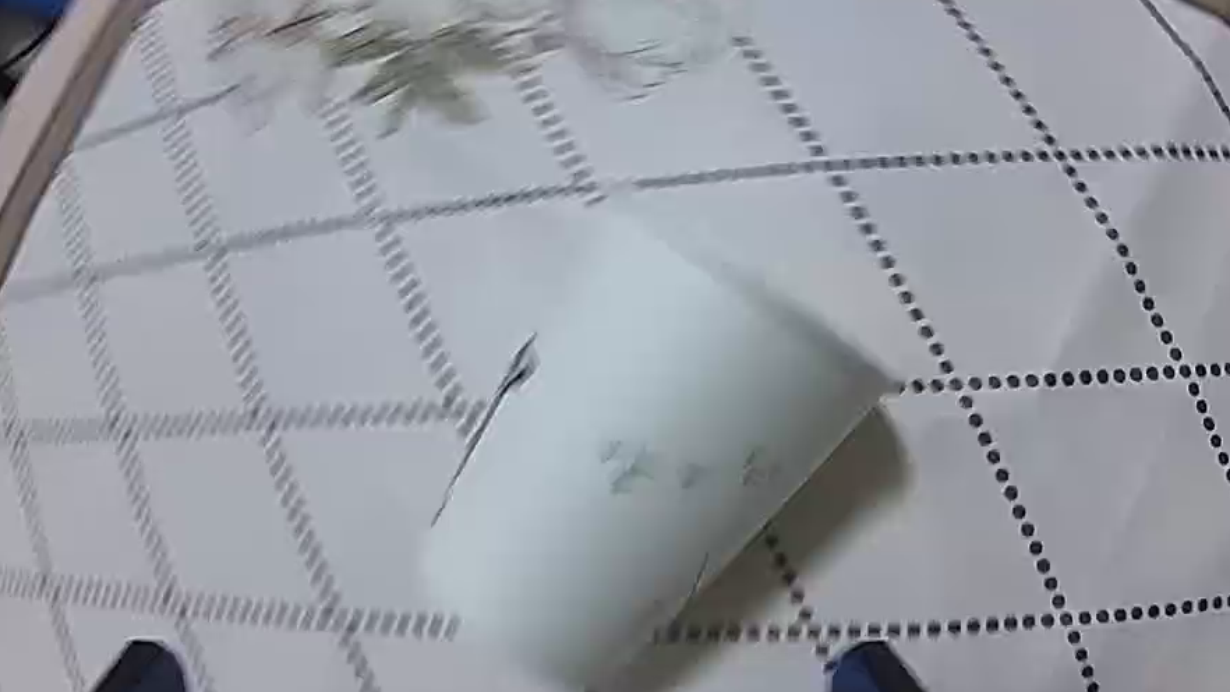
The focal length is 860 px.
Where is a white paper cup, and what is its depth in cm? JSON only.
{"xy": [646, 451], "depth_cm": 16.4}
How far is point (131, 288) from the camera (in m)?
0.30
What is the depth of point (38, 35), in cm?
125.2
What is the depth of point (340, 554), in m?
0.26
